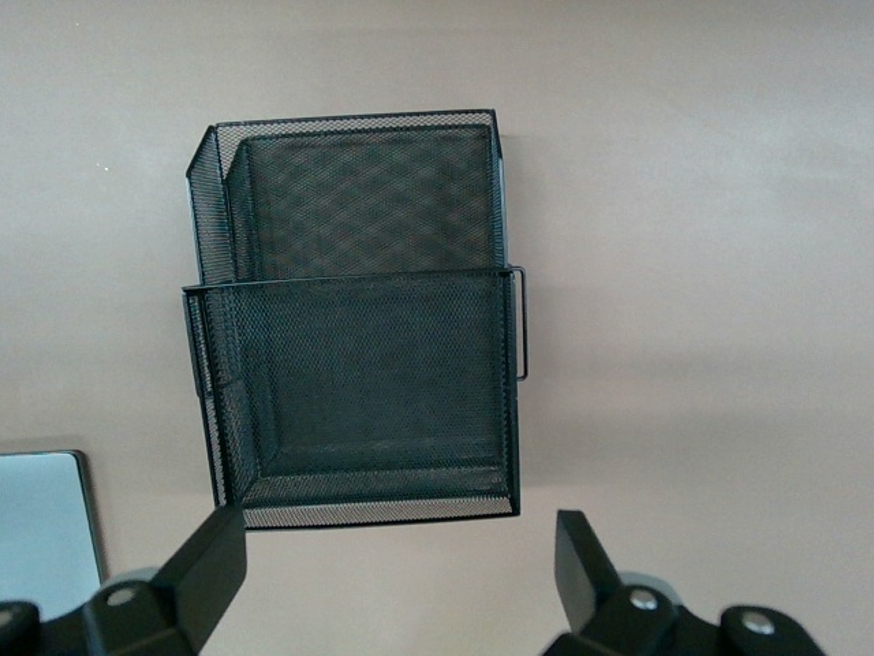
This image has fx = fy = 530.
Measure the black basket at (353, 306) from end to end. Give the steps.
True size ≈ 37.2 cm
Edge pixels: (345, 118), (366, 522)
Size in pixels = √((366 - 345)² + (522 - 118)²) = 405 px
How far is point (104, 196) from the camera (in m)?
0.53
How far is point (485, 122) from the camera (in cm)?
51.5
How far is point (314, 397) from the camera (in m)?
0.56
